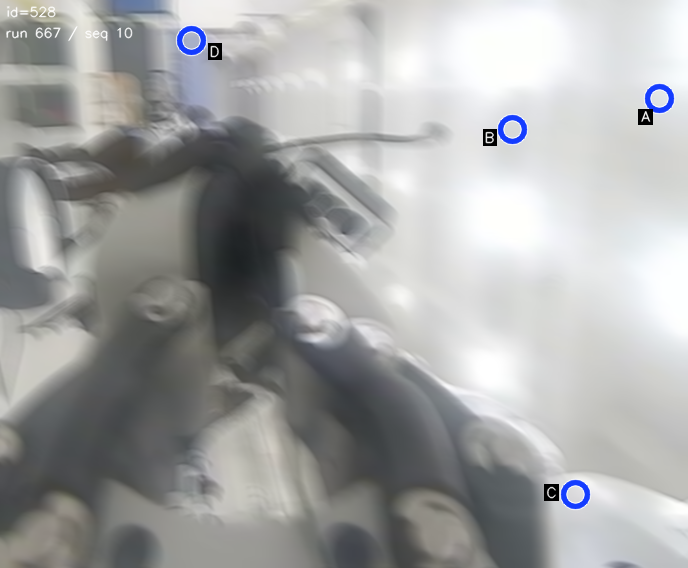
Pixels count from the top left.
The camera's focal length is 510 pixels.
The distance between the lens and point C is 1.5 feet.
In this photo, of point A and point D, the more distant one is point D.
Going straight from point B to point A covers 3.6 feet.
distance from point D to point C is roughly 21.4 feet
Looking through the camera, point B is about 16.0 feet away.
